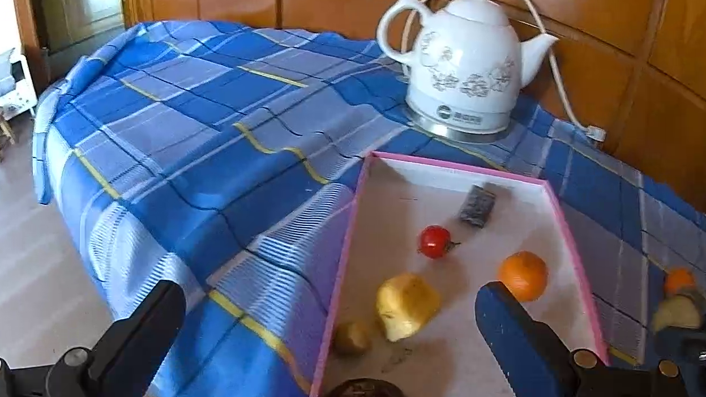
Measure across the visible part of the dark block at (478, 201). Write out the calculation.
Real size ≈ 3.6 cm
Edges: (468, 225), (486, 187)
Size in pixels = √((486 - 468)² + (225 - 187)²) = 42 px
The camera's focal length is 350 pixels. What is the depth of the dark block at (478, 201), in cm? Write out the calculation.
Distance from the camera = focal length × real size / size in pixels = 350 × 3.6 / 42 = 30.0 cm
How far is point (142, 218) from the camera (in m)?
0.276
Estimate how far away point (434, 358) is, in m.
0.197
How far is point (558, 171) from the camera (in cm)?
37.3
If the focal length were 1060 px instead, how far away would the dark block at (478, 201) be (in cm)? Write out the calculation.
Distance from the camera = focal length × real size / size in pixels = 1060 × 3.6 / 42 = 90.9 cm
